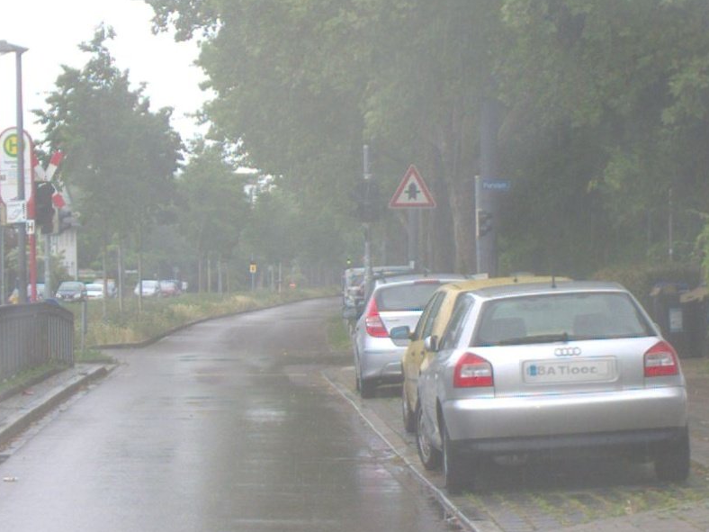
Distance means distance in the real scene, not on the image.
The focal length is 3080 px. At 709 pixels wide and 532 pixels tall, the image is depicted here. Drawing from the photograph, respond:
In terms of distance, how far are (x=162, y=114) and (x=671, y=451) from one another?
52476 millimetres

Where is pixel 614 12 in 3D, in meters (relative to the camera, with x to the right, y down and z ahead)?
(3.44, -3.34, 41.14)

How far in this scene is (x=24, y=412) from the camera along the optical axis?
3156 cm

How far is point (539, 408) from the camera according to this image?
2089 centimetres

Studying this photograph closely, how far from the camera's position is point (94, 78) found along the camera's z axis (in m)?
72.9

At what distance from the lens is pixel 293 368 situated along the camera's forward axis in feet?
167

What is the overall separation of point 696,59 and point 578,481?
19.7 m

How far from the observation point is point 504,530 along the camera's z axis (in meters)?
18.9

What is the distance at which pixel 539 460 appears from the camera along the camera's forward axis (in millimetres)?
21164

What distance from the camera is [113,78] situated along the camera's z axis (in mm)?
73014

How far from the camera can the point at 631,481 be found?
22.3 m

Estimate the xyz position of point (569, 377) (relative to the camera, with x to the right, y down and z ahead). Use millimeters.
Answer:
(1457, 754, 21008)

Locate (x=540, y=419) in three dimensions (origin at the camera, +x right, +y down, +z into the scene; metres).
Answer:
(1.26, 1.02, 20.89)

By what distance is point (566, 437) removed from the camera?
20901 mm
